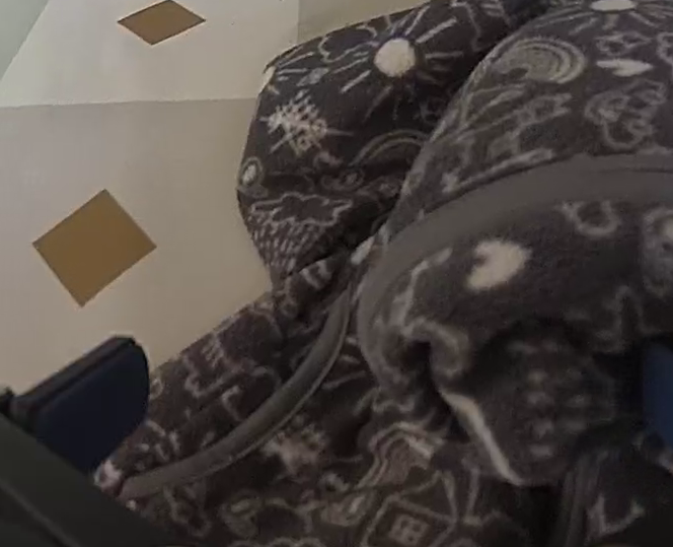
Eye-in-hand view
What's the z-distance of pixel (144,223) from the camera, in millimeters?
About 332 mm from the camera.
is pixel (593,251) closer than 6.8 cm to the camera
no
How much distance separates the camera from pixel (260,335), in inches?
The camera is 10.7 in from pixel (260,335).
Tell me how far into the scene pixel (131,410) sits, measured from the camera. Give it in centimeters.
13.7 cm, roughly.
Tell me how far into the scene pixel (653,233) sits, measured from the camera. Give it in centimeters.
Approximately 13.5 cm.
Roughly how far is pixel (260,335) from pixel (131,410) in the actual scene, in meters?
0.135 m or so.
